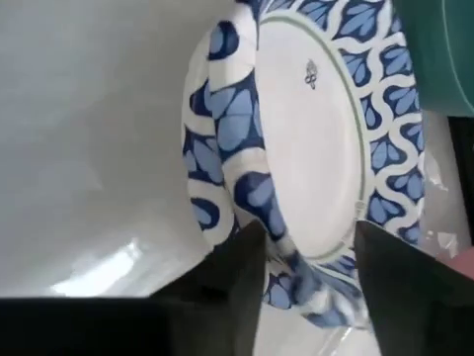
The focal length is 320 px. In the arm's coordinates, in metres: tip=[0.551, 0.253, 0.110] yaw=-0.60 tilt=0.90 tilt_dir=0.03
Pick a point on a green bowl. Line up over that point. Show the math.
Green bowl: pixel (456, 29)
Going straight down, the gripper lands at: (282, 232)
Error right in the image: about 0.242 m
Error up in the image: about 0.188 m
Image right, in the arm's axes = (cos(yaw), sin(yaw)) = (cos(-0.60), sin(-0.60)) = (0.825, -0.565)
Image up, in the arm's axes = (-sin(yaw), cos(yaw)) = (0.565, 0.825)
Move = error right * image right + error up * image up = 0.242 * (0.825, -0.565) + 0.188 * (0.565, 0.825) = (0.306, 0.018) m
Goal = tip + move = (0.551, 0.253) + (0.306, 0.018) = (0.857, 0.271) m
Distance to move = sqrt(0.306^2 + 0.018^2) = 0.307 m
Lined up before the move (within 0.02 m)? 0.307 >= 0.02, so no
